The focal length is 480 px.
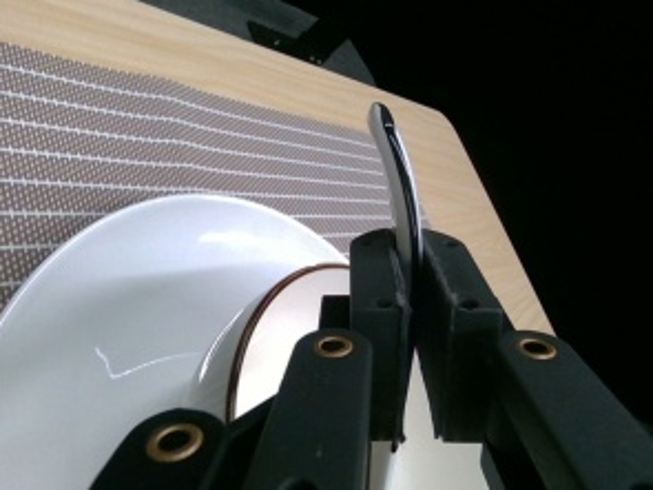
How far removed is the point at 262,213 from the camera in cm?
23.1

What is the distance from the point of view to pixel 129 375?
0.556 ft

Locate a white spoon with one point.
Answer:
[397,176]

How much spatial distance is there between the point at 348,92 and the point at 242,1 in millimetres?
1387

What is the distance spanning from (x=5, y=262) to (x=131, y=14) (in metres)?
0.16

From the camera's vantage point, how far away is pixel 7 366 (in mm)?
138

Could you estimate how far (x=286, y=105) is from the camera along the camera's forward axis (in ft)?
1.05

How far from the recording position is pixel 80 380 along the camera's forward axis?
0.16 meters

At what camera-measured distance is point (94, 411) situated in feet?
0.52

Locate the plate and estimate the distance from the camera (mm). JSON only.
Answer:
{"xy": [100, 346], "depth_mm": 166}

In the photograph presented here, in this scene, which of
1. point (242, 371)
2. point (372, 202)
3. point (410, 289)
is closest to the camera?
point (410, 289)

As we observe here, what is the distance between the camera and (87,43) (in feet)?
0.74

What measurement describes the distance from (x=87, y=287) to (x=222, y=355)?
6.6 cm

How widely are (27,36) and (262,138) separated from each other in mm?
121

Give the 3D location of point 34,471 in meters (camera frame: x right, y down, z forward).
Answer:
(-0.082, 0.063, 0.141)

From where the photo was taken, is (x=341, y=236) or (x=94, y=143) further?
(x=341, y=236)

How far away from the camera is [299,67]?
35.5cm

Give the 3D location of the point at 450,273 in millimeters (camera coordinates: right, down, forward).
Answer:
(23, 5, 85)

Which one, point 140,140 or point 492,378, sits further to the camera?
point 140,140
